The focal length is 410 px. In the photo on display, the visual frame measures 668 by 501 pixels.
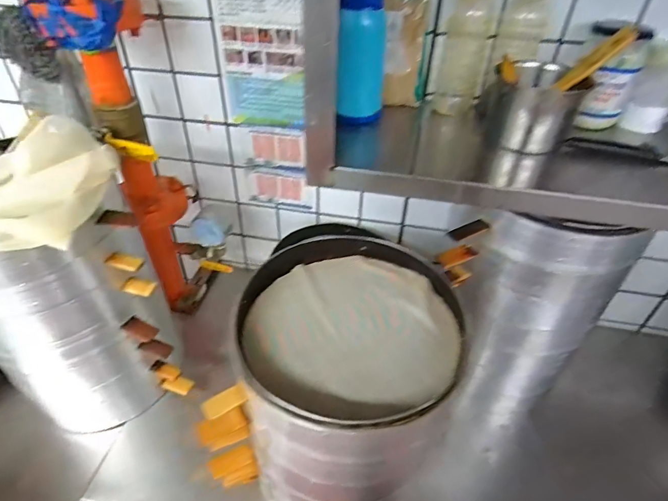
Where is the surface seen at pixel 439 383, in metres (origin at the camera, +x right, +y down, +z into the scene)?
(0.119, 0.151, 0.467)

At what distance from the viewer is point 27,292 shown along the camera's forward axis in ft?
2.00

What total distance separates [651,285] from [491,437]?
1.802ft

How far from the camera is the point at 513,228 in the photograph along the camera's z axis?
0.60 m

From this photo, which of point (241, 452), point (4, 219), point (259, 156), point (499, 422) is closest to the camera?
point (4, 219)

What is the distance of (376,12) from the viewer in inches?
23.64

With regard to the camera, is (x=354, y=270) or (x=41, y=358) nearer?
(x=354, y=270)

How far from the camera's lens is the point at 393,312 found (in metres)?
0.56

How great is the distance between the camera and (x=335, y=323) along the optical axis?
0.54 m

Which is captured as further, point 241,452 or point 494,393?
point 494,393

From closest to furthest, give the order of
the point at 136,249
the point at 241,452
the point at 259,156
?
1. the point at 241,452
2. the point at 136,249
3. the point at 259,156

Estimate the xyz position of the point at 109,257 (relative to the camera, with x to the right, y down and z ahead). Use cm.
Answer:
(-35.3, 1.0, 63.5)

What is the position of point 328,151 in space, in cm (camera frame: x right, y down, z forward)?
(-0.7, -13.4, 54.6)

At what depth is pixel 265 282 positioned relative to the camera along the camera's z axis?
56.8cm

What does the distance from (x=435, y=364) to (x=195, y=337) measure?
2.561ft

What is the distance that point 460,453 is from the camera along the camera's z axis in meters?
0.77

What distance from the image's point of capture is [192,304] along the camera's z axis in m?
1.09

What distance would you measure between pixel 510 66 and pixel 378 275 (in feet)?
1.31

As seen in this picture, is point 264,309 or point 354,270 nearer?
point 264,309

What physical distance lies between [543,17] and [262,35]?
1.584 ft

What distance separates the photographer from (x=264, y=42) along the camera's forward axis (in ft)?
2.54

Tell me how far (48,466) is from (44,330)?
416 mm

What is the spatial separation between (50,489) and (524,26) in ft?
4.18
